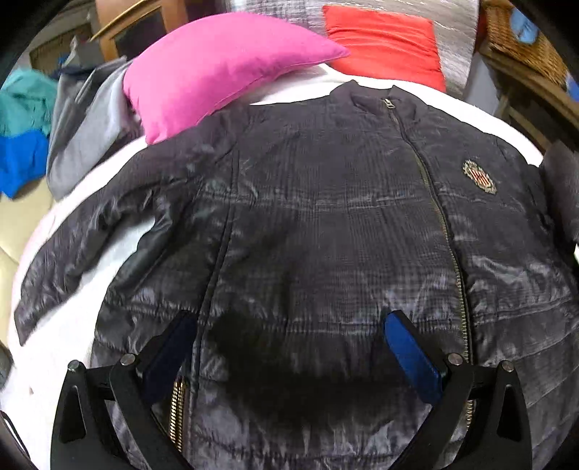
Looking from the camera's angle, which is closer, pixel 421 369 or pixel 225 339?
pixel 421 369

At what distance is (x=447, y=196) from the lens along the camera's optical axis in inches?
5.86

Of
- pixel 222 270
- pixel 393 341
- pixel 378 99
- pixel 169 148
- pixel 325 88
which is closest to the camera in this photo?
pixel 393 341

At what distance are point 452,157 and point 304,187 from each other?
0.591ft

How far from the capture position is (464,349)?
85 millimetres

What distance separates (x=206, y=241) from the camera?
0.482 ft

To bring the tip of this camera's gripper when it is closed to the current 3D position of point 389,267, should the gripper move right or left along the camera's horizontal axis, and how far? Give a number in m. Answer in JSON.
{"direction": "right", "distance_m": 0.060}

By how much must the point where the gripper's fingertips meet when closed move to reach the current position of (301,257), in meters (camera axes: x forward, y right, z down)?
(0.005, 0.008, -0.029)

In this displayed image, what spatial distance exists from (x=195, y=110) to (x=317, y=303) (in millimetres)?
319

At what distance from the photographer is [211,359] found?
0.102 metres

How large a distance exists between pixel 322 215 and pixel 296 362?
0.324ft

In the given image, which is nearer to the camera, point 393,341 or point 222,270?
point 393,341

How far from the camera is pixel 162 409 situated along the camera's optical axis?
83 millimetres

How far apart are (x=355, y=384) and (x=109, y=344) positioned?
0.153 metres

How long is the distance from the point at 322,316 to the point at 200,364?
71 millimetres

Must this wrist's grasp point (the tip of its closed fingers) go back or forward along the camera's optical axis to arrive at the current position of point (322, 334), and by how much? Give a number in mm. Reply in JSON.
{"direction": "back", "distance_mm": 25}

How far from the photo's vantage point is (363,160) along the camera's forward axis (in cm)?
18.2

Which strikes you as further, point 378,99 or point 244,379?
point 378,99

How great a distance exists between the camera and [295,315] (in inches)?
4.47

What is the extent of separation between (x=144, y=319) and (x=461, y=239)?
0.223 metres

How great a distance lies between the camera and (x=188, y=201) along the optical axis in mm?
158

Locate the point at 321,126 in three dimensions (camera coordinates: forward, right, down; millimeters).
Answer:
(219, 36, -136)

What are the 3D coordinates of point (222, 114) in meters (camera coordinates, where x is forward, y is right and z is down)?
(0.241, -0.088, -0.175)

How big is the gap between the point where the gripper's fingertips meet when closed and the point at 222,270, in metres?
0.047

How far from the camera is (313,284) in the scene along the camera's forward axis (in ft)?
0.404

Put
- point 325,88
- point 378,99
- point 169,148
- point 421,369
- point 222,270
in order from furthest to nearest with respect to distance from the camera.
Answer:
point 325,88 > point 378,99 > point 169,148 > point 222,270 > point 421,369

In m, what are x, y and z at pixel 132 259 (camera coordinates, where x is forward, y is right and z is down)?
(0.133, -0.115, 0.008)
